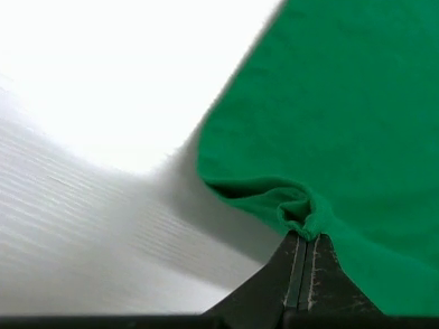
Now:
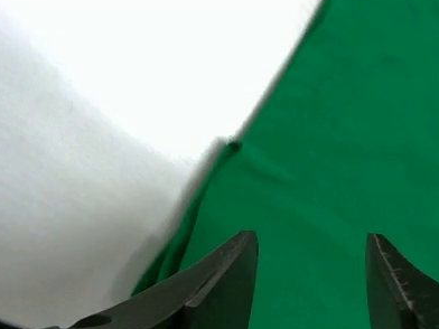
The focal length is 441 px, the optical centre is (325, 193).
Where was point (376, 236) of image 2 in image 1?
on the gripper
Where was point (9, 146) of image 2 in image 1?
out of view
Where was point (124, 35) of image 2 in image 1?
out of view
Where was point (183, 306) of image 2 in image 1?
on the gripper
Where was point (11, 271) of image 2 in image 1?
out of view
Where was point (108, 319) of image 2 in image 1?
on the gripper
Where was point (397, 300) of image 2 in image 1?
on the gripper
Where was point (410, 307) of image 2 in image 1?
on the gripper
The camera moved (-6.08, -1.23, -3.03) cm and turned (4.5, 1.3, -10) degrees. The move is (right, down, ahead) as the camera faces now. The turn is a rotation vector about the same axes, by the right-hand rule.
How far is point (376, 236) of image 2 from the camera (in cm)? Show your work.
Same point in image 1: it moves with the camera, so can't triangulate
Depth ≈ 14.3 cm
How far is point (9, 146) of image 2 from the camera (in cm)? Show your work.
Same point in image 1: out of view, so can't triangulate
Depth ≈ 15.9 cm
